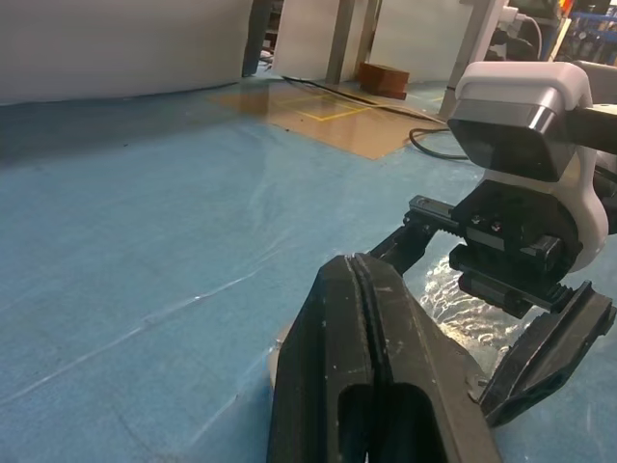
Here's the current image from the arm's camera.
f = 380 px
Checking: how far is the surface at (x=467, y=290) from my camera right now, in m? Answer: around 0.203 meters
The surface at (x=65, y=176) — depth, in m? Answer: around 0.364 meters
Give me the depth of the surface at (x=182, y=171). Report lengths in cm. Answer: around 40.9 centimeters
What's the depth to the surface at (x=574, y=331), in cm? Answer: around 14.0 centimeters
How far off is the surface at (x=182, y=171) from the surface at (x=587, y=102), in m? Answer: around 0.363 meters
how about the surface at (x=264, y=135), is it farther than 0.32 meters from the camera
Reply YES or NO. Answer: YES
